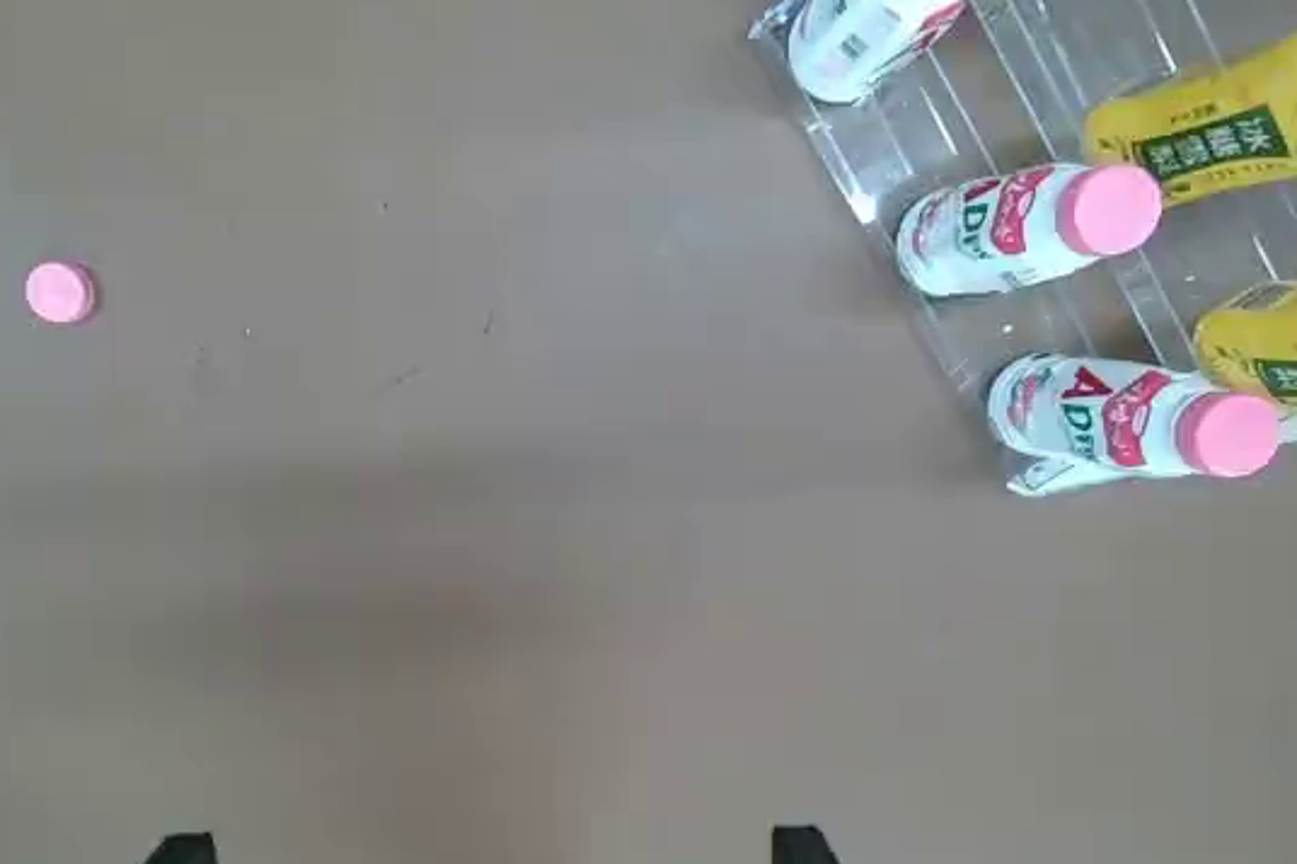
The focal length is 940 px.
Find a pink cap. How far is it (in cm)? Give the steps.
Pixel: (1109, 206)
Opposite edges: (1109, 165), (1109, 255)
Span in pixels = 255 - 165 = 90 px
True span ≈ 3.9 cm
Depth = focal length × true span / span in pixels = 940 × 3.9 / 90 = 40.7 cm
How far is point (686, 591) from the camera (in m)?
0.660
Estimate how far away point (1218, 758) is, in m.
0.680
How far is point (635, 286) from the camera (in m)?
0.619
